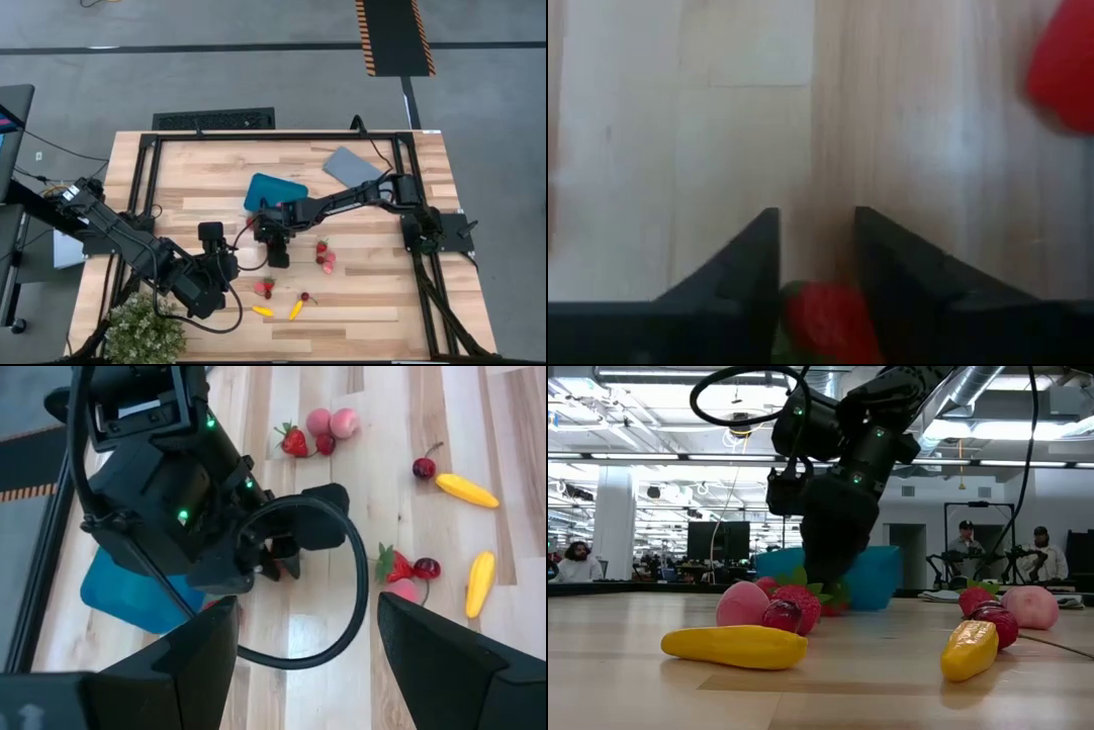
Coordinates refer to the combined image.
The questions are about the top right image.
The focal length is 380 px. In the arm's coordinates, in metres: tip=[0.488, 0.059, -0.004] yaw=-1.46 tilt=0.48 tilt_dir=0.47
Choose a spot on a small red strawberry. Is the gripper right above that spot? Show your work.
Small red strawberry: pixel (825, 317)
Going straight down, the gripper lands at: (818, 221)
Error right in the image ≈ 0.004 m
Error up in the image ≈ -0.020 m
Image right, in the arm's axes = (cos(yaw), sin(yaw)) = (cos(-1.46), sin(-1.46)) = (0.111, -0.994)
Image up, in the arm's axes = (-sin(yaw), cos(yaw)) = (0.994, 0.111)
Move = error right * image right + error up * image up = 0.004 * (0.111, -0.994) + (-0.020) * (0.994, 0.111) = (-0.019, -0.006) m
Target = tip + move = (0.488, 0.059) + (-0.019, -0.006) = (0.469, 0.053) m
Length of the move = sqrt((-0.019)^2 + (-0.006)^2) = 0.01992 m
Lined up (within 0.02 m)? 0.01992 < 0.02, so yes
